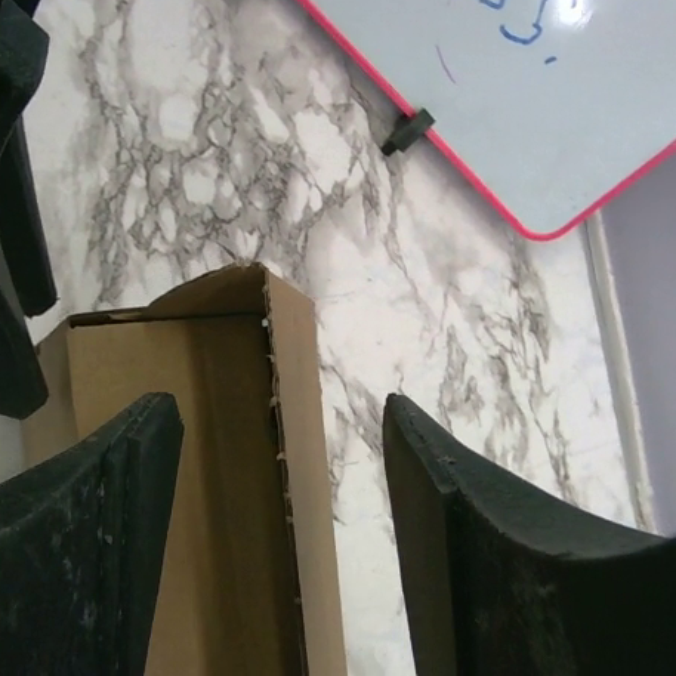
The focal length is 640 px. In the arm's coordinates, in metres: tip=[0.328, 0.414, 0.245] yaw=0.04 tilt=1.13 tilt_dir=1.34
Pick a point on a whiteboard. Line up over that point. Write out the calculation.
Whiteboard: pixel (570, 65)
Going straight down, the gripper lands at: (210, 415)
Error right in the image ≈ 0.275 m
Error up in the image ≈ 0.237 m
Image right, in the arm's axes = (cos(yaw), sin(yaw)) = (cos(0.04), sin(0.04)) = (0.999, 0.040)
Image up, in the arm's axes = (-sin(yaw), cos(yaw)) = (-0.040, 0.999)
Move = error right * image right + error up * image up = 0.275 * (0.999, 0.040) + 0.237 * (-0.040, 0.999) = (0.265, 0.248) m
Target = tip + move = (0.328, 0.414) + (0.265, 0.248) = (0.593, 0.662) m
Length of the move = sqrt(0.265^2 + 0.248^2) = 0.363 m
Lined up to begin with (within 0.02 m)? 0.363 >= 0.02, so no
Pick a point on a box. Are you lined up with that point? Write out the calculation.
Box: pixel (216, 346)
Going straight down, the gripper lands at: (210, 415)
Error right in the image ≈ 0.001 m
Error up in the image ≈ 0.019 m
Image right, in the arm's axes = (cos(yaw), sin(yaw)) = (cos(0.04), sin(0.04)) = (0.999, 0.040)
Image up, in the arm's axes = (-sin(yaw), cos(yaw)) = (-0.040, 0.999)
Move = error right * image right + error up * image up = 0.001 * (0.999, 0.040) + 0.019 * (-0.040, 0.999) = (0.000, 0.019) m
Target = tip + move = (0.328, 0.414) + (0.000, 0.019) = (0.328, 0.433) m
Length of the move = sqrt(0.000^2 + 0.019^2) = 0.019 m
Lined up (within 0.02 m)? 0.019 < 0.02, so yes
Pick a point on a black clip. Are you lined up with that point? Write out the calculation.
Black clip: pixel (413, 127)
Going straight down, the gripper lands at: (210, 415)
Error right in the image ≈ 0.199 m
Error up in the image ≈ 0.206 m
Image right, in the arm's axes = (cos(yaw), sin(yaw)) = (cos(0.04), sin(0.04)) = (0.999, 0.040)
Image up, in the arm's axes = (-sin(yaw), cos(yaw)) = (-0.040, 0.999)
Move = error right * image right + error up * image up = 0.199 * (0.999, 0.040) + 0.206 * (-0.040, 0.999) = (0.191, 0.214) m
Target = tip + move = (0.328, 0.414) + (0.191, 0.214) = (0.519, 0.628) m
Length of the move = sqrt(0.191^2 + 0.214^2) = 0.287 m
Lined up (within 0.02 m)? 0.287 >= 0.02, so no
